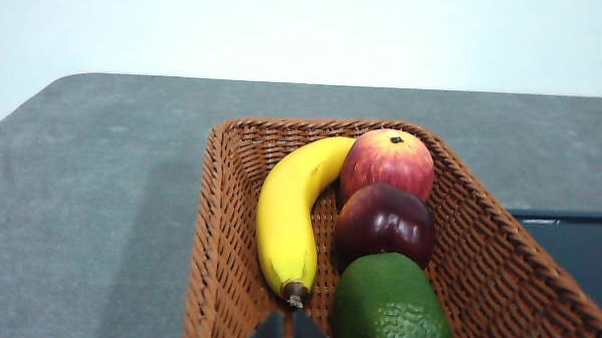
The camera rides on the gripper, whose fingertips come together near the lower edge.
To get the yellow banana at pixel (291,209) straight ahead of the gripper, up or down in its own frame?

down

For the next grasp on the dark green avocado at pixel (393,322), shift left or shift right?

right

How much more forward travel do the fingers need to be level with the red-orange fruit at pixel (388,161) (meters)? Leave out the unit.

0.210

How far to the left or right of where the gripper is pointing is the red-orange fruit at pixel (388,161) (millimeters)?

70 right

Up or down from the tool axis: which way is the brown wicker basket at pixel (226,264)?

down

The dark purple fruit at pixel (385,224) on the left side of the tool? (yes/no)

No.

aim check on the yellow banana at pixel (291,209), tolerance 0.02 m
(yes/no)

No.

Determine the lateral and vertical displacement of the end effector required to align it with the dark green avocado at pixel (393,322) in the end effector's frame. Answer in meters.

0.048 right; 0.050 down

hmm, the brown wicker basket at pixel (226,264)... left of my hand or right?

left

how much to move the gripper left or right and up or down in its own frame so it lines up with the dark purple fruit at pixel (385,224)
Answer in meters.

0.058 right; 0.031 down

